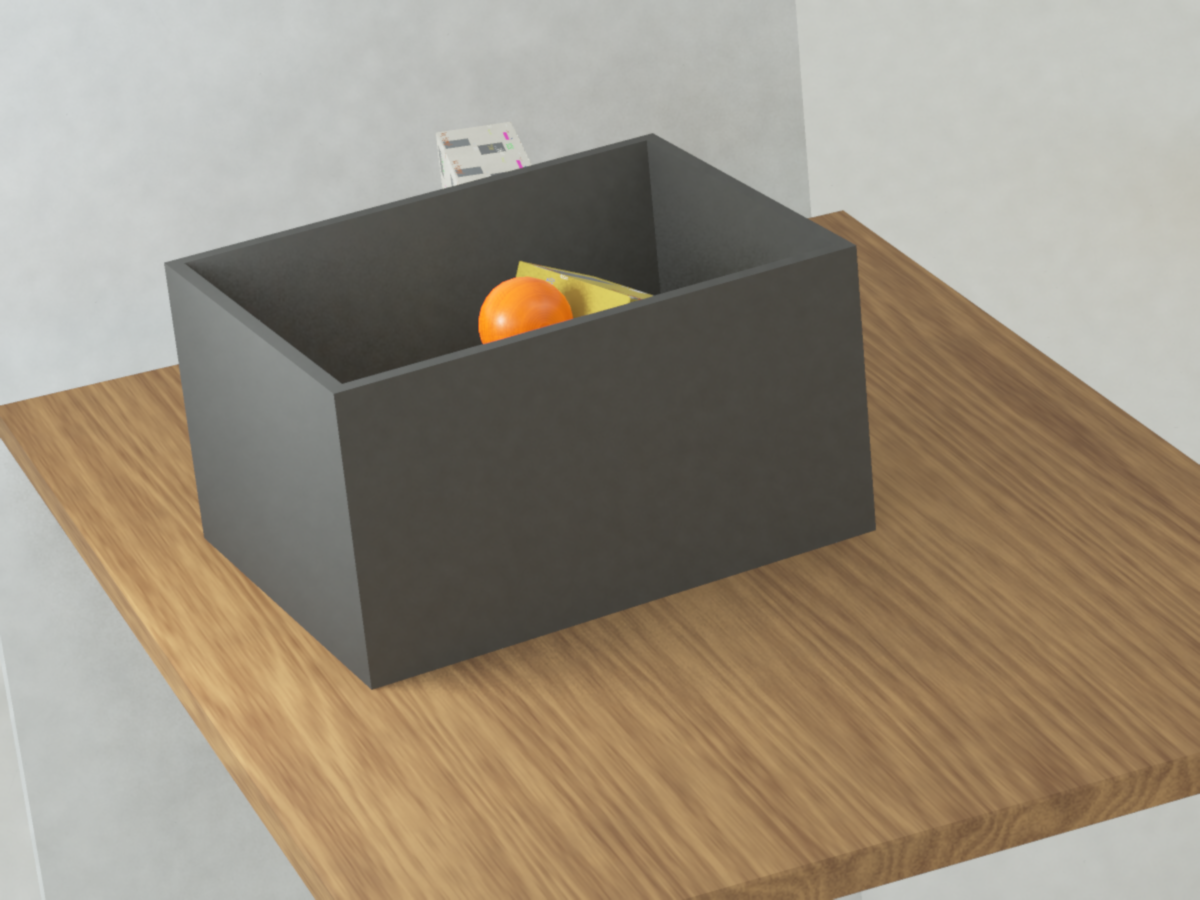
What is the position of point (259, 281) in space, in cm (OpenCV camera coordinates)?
(-24.7, -12.2, 289.6)

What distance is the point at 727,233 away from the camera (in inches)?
115.29

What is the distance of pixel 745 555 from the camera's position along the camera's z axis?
9.250 ft

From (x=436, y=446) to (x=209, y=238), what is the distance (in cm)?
73.5

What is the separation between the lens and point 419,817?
2.544 m

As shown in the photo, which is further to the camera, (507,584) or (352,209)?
(352,209)

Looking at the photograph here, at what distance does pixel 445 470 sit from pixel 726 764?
286mm

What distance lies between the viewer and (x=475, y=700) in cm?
268.3

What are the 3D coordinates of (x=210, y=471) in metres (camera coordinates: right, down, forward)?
(-0.283, 0.016, 2.901)

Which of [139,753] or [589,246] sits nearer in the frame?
[589,246]

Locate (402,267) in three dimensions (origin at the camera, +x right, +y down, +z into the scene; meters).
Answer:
(-0.146, -0.135, 2.948)

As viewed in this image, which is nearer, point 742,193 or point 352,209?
point 742,193

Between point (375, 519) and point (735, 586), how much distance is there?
11.22 inches

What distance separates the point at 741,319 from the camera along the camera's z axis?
2752 millimetres

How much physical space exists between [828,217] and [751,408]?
68.6cm

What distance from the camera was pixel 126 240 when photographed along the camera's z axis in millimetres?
3323

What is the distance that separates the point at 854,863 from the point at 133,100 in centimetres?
112.4

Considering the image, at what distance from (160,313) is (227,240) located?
8.3cm

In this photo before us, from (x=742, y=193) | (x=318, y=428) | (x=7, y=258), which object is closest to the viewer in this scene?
(x=318, y=428)

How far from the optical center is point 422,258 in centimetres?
295.3

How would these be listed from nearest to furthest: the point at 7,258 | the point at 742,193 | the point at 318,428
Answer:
the point at 318,428 → the point at 742,193 → the point at 7,258

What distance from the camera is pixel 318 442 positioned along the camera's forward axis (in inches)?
105.22

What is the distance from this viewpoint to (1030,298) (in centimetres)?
569.6
